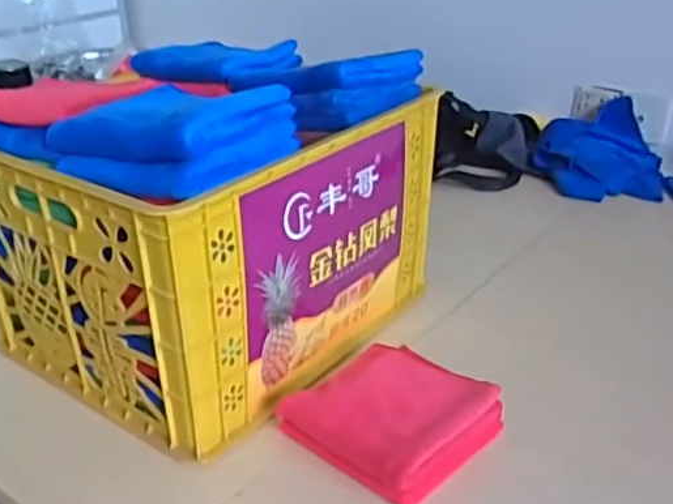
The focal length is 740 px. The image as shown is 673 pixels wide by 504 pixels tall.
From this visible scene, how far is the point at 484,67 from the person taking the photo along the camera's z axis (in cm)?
226.9

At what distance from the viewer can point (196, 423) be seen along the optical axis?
0.746 metres

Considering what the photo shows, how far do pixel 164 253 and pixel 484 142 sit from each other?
3.845 ft

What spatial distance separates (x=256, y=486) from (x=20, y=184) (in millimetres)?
394

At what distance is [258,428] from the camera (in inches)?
31.85

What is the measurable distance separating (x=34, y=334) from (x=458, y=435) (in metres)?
0.525

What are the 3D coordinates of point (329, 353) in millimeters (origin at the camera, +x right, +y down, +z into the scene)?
(-8, 128, 930)

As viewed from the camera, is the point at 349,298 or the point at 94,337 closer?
the point at 94,337

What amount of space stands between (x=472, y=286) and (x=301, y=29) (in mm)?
1772

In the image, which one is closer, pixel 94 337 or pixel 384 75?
pixel 94 337

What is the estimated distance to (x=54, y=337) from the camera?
2.812 ft

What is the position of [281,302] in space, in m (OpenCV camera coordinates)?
(-0.059, 0.054, 0.789)

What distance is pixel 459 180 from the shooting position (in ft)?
5.101

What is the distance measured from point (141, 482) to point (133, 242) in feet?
0.822

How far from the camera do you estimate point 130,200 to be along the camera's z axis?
650mm

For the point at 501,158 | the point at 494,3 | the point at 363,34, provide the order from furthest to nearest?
1. the point at 363,34
2. the point at 494,3
3. the point at 501,158

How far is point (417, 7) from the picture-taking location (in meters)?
2.444

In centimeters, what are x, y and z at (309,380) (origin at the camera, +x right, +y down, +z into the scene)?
(-3.4, 15.9, 90.8)

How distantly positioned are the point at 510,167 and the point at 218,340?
1018 millimetres

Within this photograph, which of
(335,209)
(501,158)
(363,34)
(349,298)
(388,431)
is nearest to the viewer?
(388,431)

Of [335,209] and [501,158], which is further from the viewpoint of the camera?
[501,158]

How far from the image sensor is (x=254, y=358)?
78.5cm

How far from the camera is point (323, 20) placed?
264.0 cm
